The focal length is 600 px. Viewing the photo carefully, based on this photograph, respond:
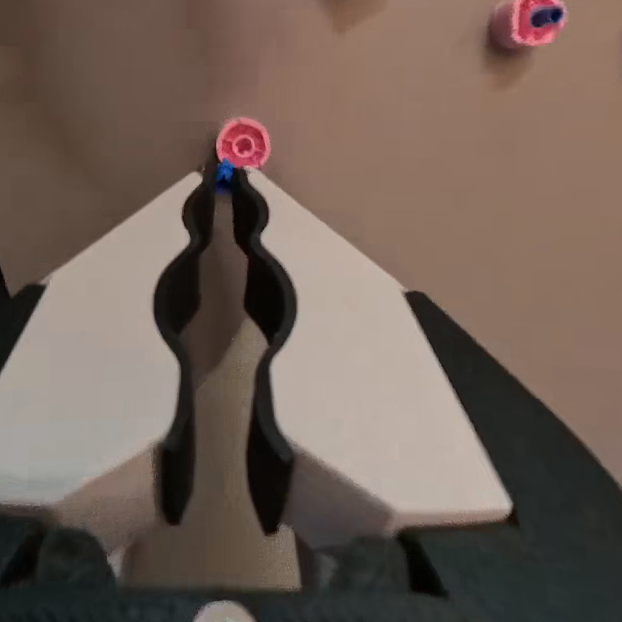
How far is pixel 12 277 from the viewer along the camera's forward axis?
0.589 feet

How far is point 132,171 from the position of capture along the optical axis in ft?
0.576

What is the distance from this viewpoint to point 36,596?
0.177 feet

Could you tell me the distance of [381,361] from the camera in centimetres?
8.5

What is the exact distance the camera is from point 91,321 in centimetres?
8.5

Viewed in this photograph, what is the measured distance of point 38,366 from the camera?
0.078m

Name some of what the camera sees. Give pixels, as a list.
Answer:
- tiny blue pin [223, 174]
